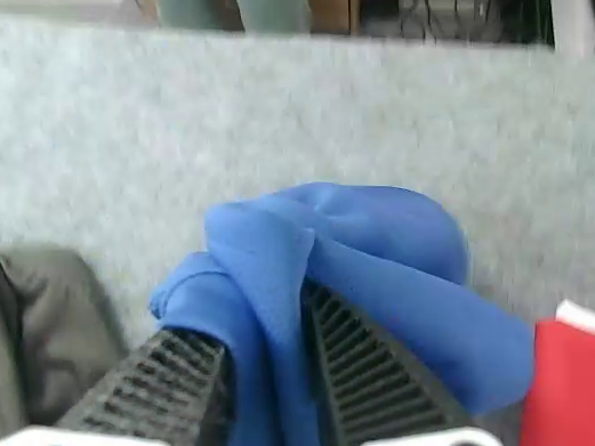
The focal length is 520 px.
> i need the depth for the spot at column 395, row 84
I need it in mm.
369 mm
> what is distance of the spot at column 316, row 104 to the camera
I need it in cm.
37.3 cm
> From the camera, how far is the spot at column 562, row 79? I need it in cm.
35.1 cm
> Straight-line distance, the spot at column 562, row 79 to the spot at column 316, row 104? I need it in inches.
6.7 in
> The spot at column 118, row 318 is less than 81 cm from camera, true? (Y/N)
Y
